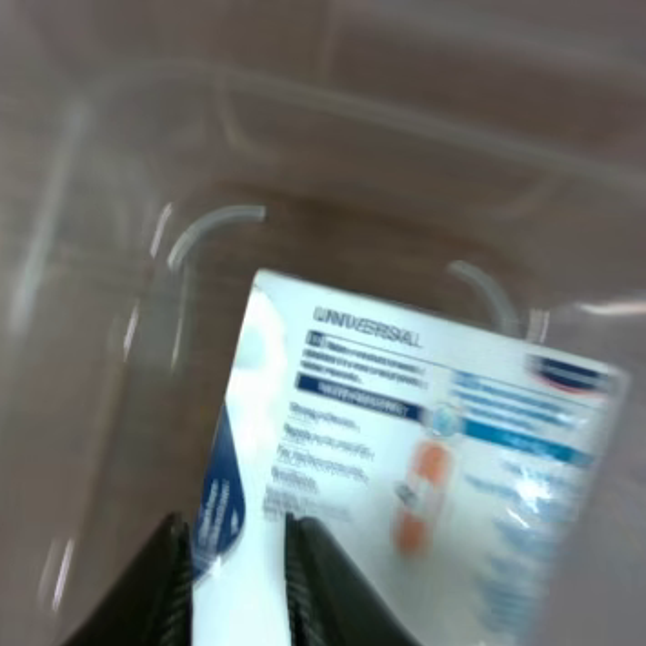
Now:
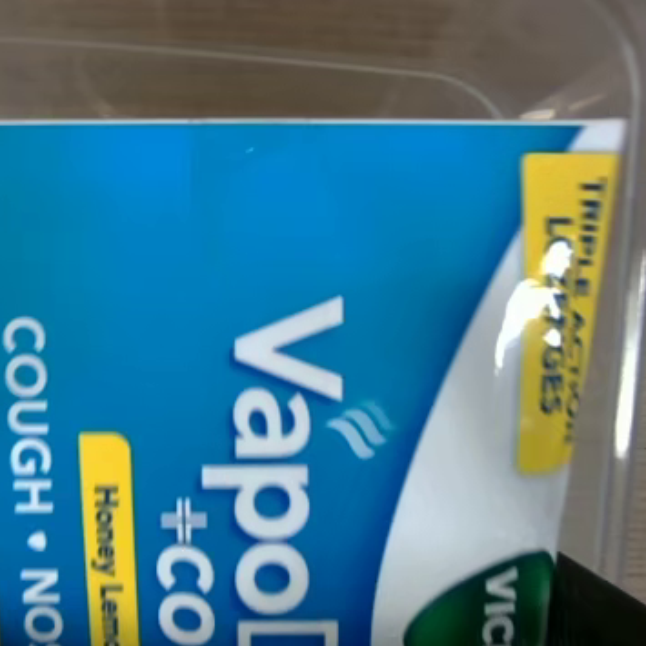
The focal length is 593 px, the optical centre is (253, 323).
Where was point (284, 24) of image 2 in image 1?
[448, 78]
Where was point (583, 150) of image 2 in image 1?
moved
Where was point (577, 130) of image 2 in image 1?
moved
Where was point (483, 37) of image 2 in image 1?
out of view
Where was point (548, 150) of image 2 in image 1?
moved
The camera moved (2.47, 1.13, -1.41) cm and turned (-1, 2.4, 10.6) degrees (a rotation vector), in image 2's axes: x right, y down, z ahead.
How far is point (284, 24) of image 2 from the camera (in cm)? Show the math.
In image 1: (448, 78)
Lens distortion: small
Without the rotation = (448, 78) rotated by (1, -2.4, -10.6) degrees = (373, 39)
Disparity in x = 373 − 284 = 89 px
Pixels from centre = 373 − 253 = 120 px
Depth = (focal length × move right − pixels from centre × move ahead) ÷ disparity = (593 × 2.47 − 120 × (-1.41)) ÷ 89 = (1464.71 − (-169.2)) ÷ 89 = 1633.91 ÷ 89 = 18.4 cm
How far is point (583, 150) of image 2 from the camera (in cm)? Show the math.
In image 1: it moved, so can't triangulate
Depth ≈ 6.2 cm
